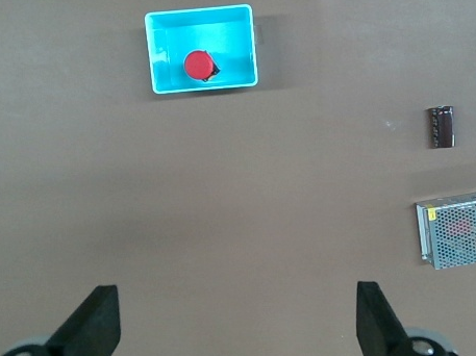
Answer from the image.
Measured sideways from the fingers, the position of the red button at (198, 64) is 80 millimeters to the left.
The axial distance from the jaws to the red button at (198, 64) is 385 millimeters.
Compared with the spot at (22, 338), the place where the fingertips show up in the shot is higher.
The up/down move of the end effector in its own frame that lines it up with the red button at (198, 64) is 131 millimeters up.
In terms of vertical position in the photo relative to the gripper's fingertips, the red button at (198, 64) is further up.
